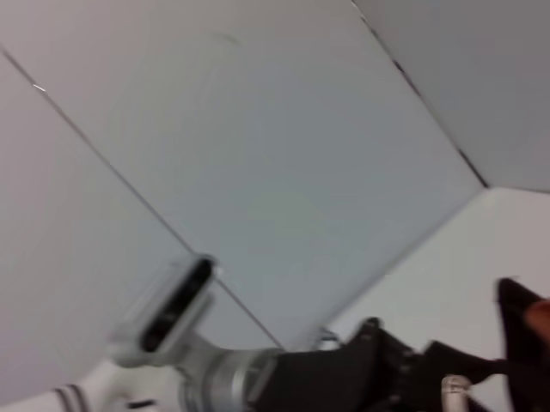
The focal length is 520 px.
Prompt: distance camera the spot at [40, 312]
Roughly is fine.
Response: 69 centimetres

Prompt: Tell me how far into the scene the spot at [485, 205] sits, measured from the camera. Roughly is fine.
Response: 76 centimetres

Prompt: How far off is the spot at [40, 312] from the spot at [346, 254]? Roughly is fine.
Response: 43 centimetres

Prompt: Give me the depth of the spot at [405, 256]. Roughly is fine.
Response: 80 centimetres

